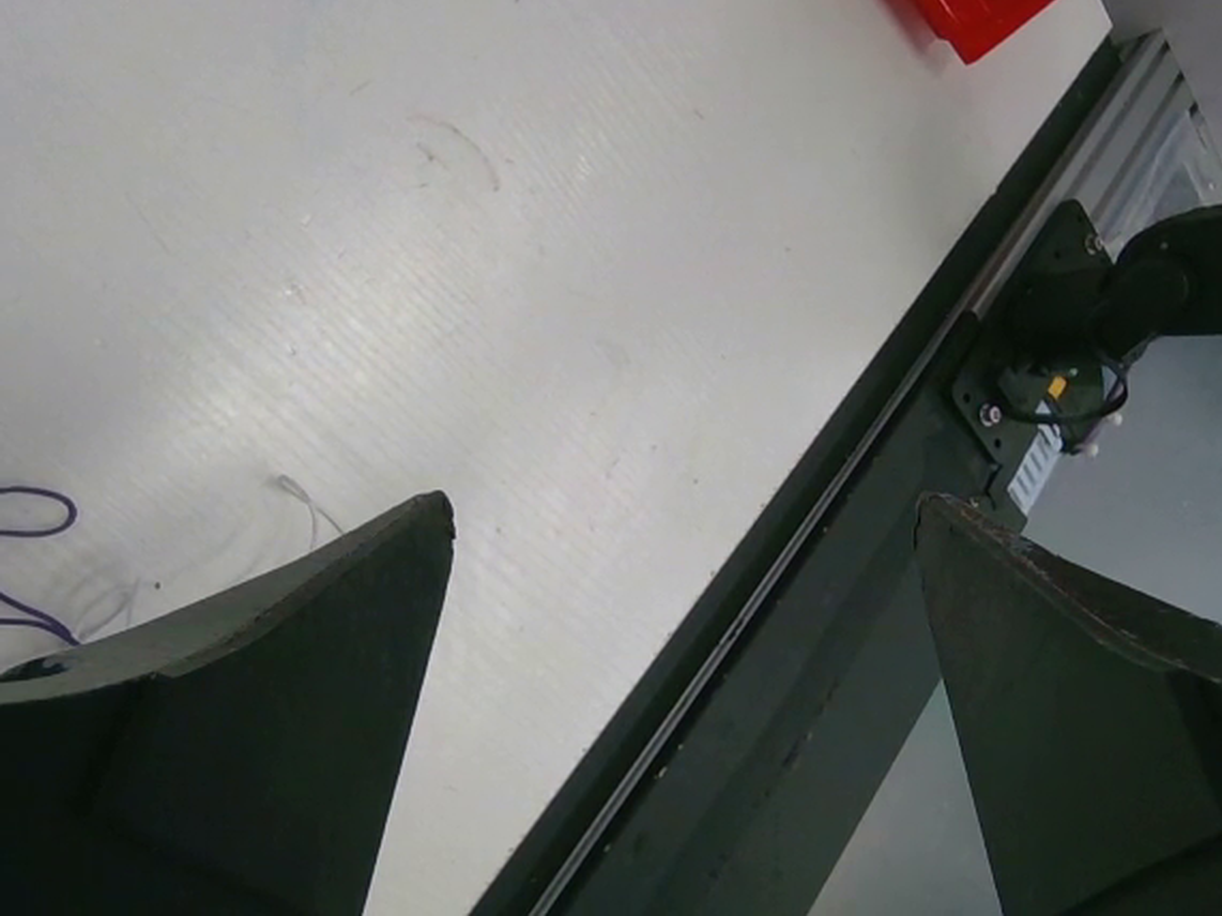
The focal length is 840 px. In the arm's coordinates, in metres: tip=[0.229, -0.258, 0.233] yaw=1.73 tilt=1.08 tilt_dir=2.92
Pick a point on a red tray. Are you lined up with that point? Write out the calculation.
Red tray: pixel (976, 1)
Going straight down, the gripper lands at: (371, 492)
Offset right in the image ≈ 0.314 m
Offset up in the image ≈ 0.277 m
Image right, in the arm's axes = (cos(yaw), sin(yaw)) = (cos(1.73), sin(1.73)) = (-0.159, 0.987)
Image up, in the arm's axes = (-sin(yaw), cos(yaw)) = (-0.987, -0.159)
Move = offset right × image right + offset up × image up = 0.314 × (-0.159, 0.987) + 0.277 × (-0.987, -0.159) = (-0.323, 0.266) m
New position = tip + move = (0.229, -0.258) + (-0.323, 0.266) = (-0.094, 0.008) m
Distance to move = √((-0.323)² + 0.266²) = 0.418 m
Lined up (within 0.02 m)? 0.418 ≥ 0.02, so no
